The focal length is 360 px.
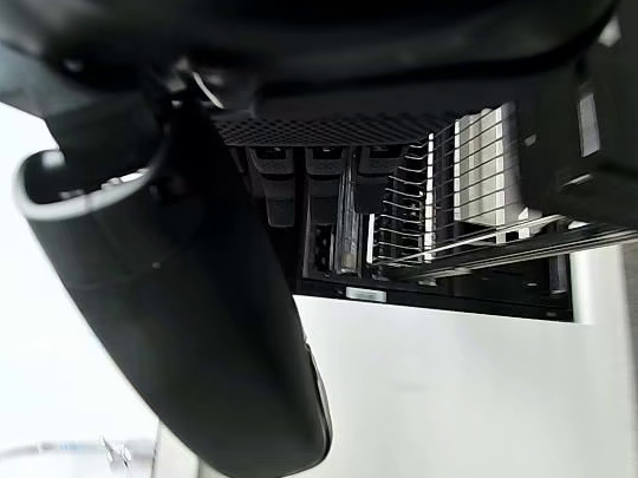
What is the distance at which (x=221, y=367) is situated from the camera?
0.063 meters

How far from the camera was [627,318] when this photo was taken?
620 mm

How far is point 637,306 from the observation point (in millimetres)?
643

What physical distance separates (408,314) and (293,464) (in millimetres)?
421

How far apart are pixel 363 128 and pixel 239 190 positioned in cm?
3.0

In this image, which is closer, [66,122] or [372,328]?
[66,122]

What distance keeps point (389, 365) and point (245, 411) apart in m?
0.417

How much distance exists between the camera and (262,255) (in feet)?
0.208

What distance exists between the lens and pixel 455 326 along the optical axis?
19.81 inches

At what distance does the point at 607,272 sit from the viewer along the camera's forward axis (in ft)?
2.065

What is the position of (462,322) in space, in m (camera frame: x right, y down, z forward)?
(0.202, 0.119, 0.509)

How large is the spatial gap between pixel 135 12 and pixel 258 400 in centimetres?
6.6

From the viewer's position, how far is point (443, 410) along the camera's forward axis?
1.519 feet

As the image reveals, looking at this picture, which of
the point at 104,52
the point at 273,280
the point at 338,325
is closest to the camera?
the point at 104,52

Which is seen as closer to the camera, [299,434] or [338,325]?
[299,434]

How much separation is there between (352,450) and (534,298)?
0.366 metres

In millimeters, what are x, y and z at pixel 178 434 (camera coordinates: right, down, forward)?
(-28, 40, 71)

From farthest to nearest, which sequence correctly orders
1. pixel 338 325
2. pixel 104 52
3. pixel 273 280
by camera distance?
pixel 338 325 → pixel 273 280 → pixel 104 52

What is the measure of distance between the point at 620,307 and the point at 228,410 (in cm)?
76.9

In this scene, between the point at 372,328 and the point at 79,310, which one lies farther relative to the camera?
the point at 372,328

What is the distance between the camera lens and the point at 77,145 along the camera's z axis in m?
0.050

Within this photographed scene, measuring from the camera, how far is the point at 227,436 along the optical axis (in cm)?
7.3

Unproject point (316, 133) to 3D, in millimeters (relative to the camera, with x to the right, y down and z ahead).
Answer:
(-1, -22, 76)
